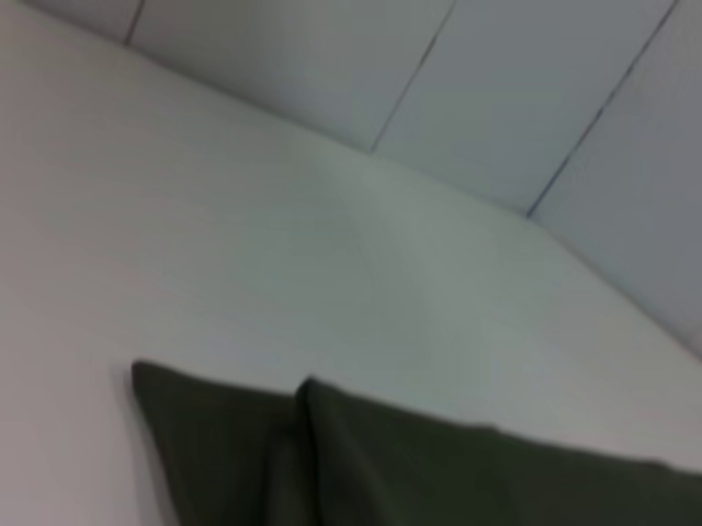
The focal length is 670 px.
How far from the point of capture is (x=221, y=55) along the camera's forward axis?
2.986ft

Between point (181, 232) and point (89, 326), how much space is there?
0.154 meters

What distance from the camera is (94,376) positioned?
31.2 centimetres

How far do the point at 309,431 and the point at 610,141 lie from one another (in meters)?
1.019

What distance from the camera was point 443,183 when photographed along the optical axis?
1.131 meters

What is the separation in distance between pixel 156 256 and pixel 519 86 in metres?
0.839

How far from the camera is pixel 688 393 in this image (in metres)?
0.776

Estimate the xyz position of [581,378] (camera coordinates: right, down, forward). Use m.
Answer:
(0.225, 0.105, 0.638)

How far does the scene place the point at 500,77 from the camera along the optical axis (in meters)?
1.086

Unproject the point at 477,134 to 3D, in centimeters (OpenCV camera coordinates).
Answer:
(22.5, -22.5, 112.8)

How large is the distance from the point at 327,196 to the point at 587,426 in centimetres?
35.7

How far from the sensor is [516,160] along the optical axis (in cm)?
119.0

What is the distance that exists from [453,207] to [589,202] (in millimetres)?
321

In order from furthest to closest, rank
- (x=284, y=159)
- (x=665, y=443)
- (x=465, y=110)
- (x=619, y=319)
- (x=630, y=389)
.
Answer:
(x=465, y=110)
(x=619, y=319)
(x=284, y=159)
(x=630, y=389)
(x=665, y=443)

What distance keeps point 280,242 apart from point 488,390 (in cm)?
20.6

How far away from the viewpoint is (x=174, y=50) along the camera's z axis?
0.887 metres

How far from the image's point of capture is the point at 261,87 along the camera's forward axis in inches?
37.46

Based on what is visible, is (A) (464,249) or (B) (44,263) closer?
(B) (44,263)

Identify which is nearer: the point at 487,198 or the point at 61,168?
the point at 61,168

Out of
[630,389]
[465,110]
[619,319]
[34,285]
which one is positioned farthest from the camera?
[465,110]

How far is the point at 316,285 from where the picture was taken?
52.2cm

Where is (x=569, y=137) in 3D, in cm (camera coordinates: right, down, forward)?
(40.6, -23.5, 121.0)
